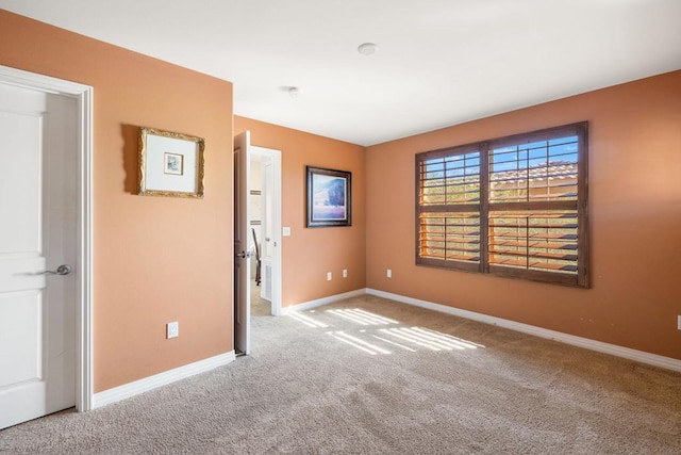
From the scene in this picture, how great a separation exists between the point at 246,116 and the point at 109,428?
315 cm

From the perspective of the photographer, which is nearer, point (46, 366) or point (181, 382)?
point (46, 366)

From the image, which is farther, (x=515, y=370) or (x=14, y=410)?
(x=515, y=370)

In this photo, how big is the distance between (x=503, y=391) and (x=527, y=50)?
2497 mm

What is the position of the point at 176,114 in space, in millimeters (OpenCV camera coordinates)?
(-1300, -892, 2508)

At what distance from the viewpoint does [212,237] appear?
272 centimetres

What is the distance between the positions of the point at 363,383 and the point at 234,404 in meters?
0.94

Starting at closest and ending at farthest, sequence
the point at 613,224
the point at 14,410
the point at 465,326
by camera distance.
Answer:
1. the point at 14,410
2. the point at 613,224
3. the point at 465,326

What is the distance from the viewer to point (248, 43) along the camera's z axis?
2.22m

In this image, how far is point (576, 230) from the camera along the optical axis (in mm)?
3119

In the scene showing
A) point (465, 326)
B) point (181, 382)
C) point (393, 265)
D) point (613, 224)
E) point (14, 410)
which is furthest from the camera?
point (393, 265)

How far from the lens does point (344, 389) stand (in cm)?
236

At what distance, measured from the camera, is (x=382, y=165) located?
503 cm

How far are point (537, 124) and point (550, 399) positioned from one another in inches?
105

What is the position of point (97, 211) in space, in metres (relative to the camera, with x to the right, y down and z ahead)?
(-1.66, -0.11, 2.16)

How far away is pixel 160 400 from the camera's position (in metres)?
2.23

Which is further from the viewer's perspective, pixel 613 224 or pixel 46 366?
pixel 613 224

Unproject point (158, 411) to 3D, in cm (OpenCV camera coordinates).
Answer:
(-120, 121, 209)

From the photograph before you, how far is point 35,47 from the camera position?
1.95 m

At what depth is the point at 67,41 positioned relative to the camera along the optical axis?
6.75 feet

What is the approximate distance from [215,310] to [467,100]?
126 inches

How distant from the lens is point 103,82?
86.0 inches

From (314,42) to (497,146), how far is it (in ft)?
8.25
